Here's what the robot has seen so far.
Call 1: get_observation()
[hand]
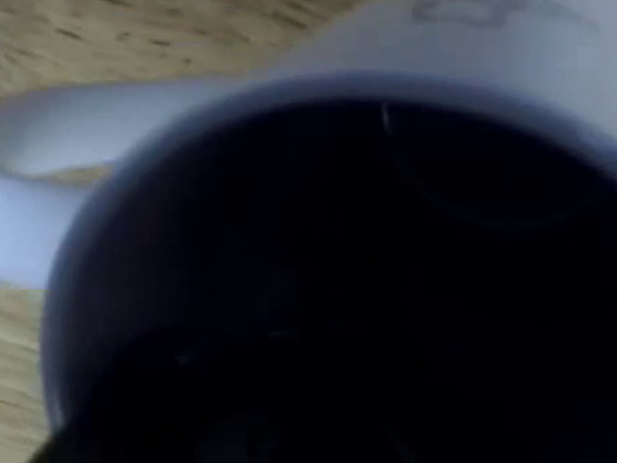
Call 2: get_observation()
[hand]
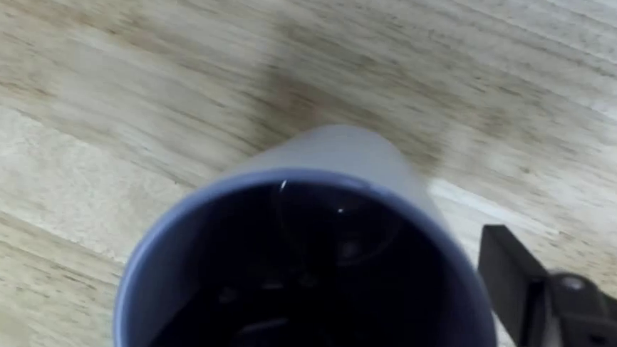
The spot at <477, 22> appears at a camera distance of 0.212 metres.
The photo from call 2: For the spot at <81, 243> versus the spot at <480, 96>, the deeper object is the spot at <81, 243>.
